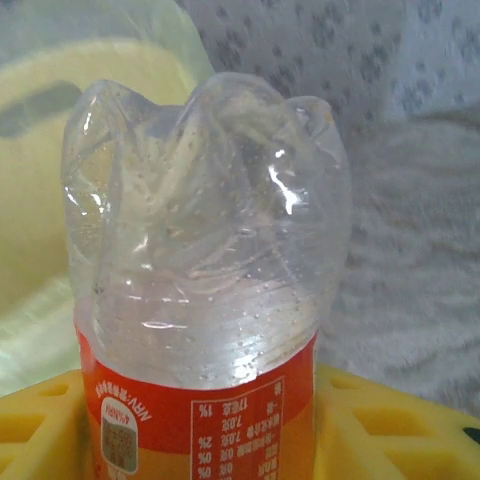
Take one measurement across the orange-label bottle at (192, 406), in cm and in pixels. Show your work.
Physical size ~ 4.2 cm
Opposite edges: (87, 406), (313, 408)
Size in pixels = sqrt((313 - 87)**2 + (408 - 406)**2) = 226 px
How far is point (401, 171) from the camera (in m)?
0.51
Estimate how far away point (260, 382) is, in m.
0.06
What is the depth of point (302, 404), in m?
0.07
